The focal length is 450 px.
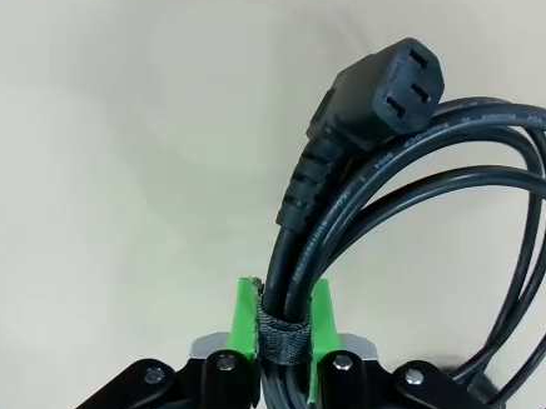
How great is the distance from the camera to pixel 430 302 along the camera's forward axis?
303 millimetres

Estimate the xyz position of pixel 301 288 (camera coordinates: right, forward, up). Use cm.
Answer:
(0.8, 13.2, -2.5)

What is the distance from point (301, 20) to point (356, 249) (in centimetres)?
14.8

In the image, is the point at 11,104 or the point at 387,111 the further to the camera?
the point at 11,104

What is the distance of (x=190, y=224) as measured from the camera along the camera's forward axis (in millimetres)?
287

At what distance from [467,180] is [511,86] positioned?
0.161 meters

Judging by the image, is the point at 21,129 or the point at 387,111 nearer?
the point at 387,111

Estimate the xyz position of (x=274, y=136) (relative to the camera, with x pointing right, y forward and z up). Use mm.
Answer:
(1, 272, 41)

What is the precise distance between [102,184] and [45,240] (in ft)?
0.206

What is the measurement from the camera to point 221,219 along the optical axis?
286mm

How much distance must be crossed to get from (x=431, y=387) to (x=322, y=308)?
0.043 meters

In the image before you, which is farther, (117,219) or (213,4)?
(117,219)

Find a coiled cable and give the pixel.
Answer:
(386,96)

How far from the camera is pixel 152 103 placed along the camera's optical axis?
26.5 cm

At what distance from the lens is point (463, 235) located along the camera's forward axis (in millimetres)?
290

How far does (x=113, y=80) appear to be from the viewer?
261 millimetres

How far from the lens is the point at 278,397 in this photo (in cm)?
14.4

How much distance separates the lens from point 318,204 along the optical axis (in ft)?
0.429
